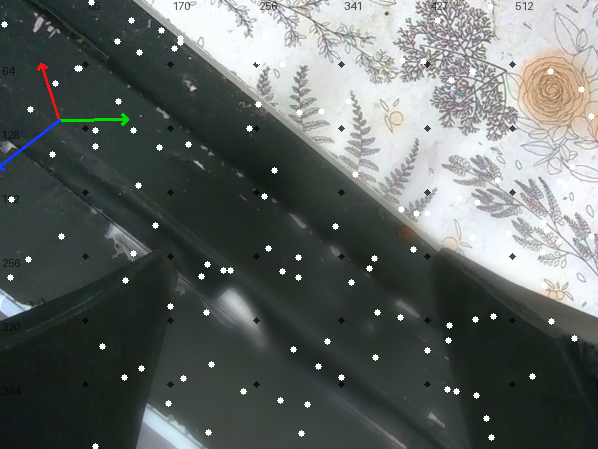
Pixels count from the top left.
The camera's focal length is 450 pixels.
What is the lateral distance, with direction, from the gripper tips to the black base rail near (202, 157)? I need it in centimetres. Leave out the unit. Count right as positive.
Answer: -5.1
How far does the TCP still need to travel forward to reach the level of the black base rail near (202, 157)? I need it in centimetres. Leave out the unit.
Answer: 8.5
